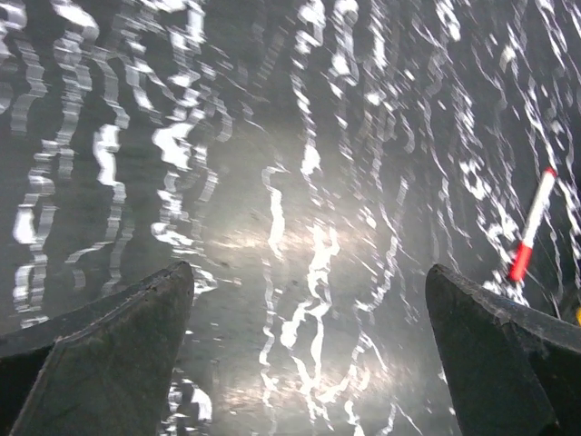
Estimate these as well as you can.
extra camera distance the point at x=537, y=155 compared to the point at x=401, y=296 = 7 cm.
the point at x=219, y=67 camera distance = 37 cm.
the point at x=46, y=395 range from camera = 7 cm.
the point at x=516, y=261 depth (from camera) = 41 cm.
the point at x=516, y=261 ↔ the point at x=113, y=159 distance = 41 cm.
